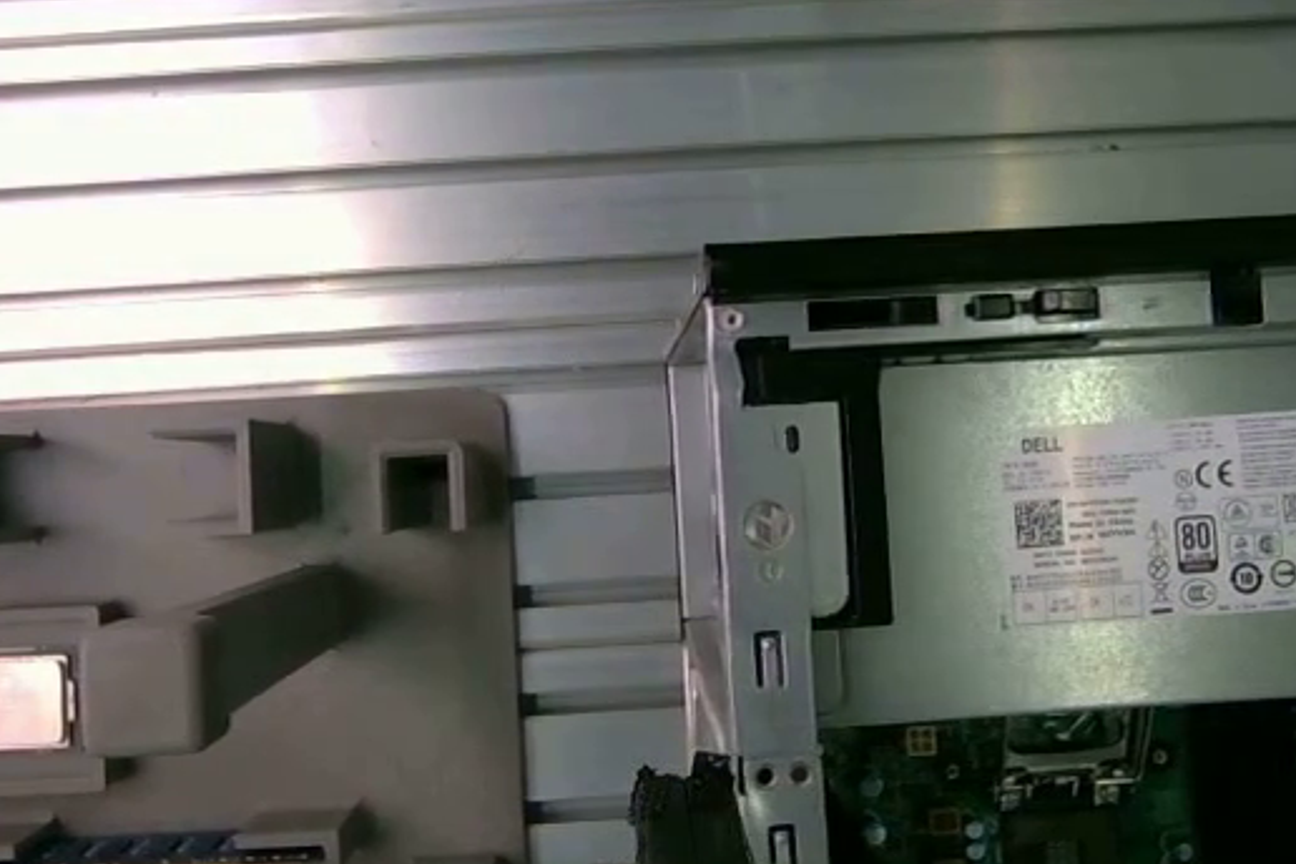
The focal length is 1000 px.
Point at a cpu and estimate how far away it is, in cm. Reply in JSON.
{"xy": [28, 696], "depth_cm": 34.6}
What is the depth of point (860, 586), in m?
0.201
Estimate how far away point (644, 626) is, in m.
0.369
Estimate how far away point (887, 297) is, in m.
0.204
